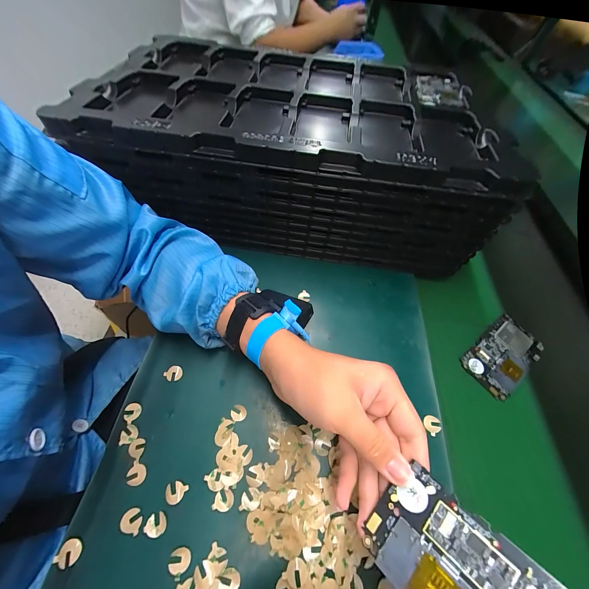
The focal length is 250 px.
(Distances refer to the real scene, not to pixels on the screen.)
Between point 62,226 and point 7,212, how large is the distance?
0.108 feet

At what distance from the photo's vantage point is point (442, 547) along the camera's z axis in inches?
6.18

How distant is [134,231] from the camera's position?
11.11 inches

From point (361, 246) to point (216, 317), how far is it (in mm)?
230

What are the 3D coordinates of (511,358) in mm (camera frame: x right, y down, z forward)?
(300, 89, 342)

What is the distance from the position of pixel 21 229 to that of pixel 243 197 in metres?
0.21

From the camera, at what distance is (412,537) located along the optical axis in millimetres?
162

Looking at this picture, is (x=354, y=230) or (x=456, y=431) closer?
(x=354, y=230)

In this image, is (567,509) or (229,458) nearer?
(229,458)

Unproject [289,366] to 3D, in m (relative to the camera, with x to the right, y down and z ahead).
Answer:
(-0.004, 0.061, 0.209)

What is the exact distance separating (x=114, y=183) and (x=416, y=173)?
0.33 meters

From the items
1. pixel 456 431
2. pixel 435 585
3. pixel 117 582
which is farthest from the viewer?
pixel 456 431

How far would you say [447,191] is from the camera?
277mm

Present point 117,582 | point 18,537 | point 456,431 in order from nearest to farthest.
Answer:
1. point 117,582
2. point 18,537
3. point 456,431

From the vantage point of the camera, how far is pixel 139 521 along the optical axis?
22.4 cm

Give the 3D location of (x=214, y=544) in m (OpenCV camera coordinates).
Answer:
(-0.070, 0.221, 0.218)

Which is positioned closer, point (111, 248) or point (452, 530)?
point (452, 530)

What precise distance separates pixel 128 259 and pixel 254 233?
0.548 feet

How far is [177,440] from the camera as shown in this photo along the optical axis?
0.26m

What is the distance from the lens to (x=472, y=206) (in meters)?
0.28

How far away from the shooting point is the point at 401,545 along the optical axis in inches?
6.35

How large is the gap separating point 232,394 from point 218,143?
28.3cm

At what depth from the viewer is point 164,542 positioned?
21.8 cm
